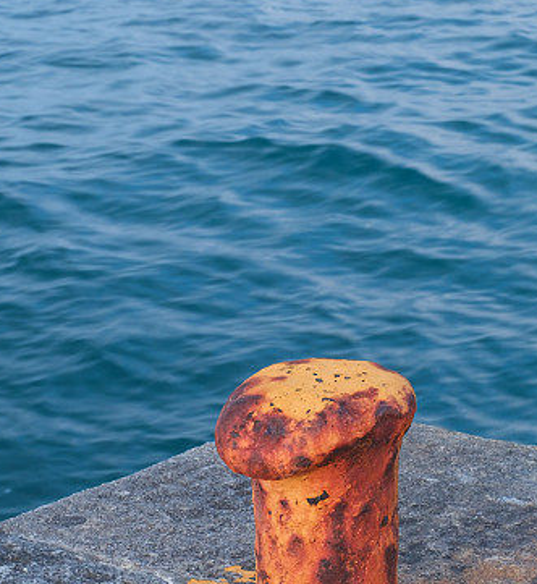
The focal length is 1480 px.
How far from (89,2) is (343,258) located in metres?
5.63

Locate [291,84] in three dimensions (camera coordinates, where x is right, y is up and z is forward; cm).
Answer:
(17, 149, 1065)

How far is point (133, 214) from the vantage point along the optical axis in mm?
8665

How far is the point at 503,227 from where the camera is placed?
8395mm

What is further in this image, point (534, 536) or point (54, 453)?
point (54, 453)

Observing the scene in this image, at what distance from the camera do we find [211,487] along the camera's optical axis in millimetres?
3846

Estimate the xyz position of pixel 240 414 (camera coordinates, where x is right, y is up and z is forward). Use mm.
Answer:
(-53, -230, 2780)

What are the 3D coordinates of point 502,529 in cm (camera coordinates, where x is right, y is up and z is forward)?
(56, -57, 354)

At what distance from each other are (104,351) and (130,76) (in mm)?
4233

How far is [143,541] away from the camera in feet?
11.6

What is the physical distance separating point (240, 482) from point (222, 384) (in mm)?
2968

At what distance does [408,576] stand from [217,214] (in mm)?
5486

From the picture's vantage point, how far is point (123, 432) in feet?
21.2

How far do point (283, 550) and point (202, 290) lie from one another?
4.94 meters

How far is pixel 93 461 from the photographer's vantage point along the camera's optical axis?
622cm

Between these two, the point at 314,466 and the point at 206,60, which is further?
the point at 206,60

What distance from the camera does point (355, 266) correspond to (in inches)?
316

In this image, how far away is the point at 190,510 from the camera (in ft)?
12.2

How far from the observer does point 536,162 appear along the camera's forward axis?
30.4 feet

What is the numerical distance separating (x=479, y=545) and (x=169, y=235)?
16.8 ft

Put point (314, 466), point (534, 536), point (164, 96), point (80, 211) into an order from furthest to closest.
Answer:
point (164, 96), point (80, 211), point (534, 536), point (314, 466)

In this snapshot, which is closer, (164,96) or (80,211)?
(80,211)

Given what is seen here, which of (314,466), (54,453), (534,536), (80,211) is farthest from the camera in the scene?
(80,211)
